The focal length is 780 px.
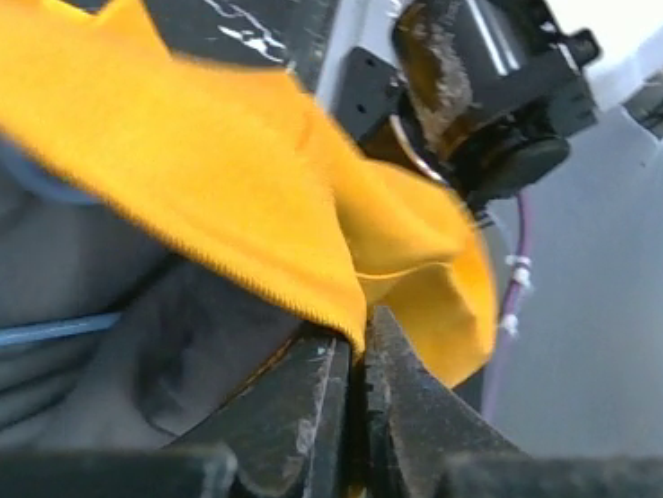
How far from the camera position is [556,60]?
0.955ft

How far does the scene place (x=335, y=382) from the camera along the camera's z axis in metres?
0.10

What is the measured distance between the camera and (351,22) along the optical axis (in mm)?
487

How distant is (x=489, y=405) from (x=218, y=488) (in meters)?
0.38

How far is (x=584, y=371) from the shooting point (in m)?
0.45

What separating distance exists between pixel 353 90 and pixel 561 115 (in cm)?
16.1

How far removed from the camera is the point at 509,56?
0.30m

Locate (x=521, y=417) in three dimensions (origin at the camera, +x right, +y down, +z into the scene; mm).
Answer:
(101, 89, 407)

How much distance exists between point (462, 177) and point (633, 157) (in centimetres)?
31.7

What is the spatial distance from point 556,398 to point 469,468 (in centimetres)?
41.8

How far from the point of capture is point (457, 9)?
0.31m

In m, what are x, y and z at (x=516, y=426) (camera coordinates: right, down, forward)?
(0.097, 0.092, 0.403)

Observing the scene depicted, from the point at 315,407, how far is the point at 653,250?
0.52m

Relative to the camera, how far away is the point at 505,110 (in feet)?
0.98

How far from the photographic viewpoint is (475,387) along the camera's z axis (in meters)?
0.40

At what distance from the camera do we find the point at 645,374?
0.48 metres

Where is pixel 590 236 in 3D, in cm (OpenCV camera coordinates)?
(17.5, -0.9, 51.7)

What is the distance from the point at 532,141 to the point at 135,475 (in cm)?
30.1
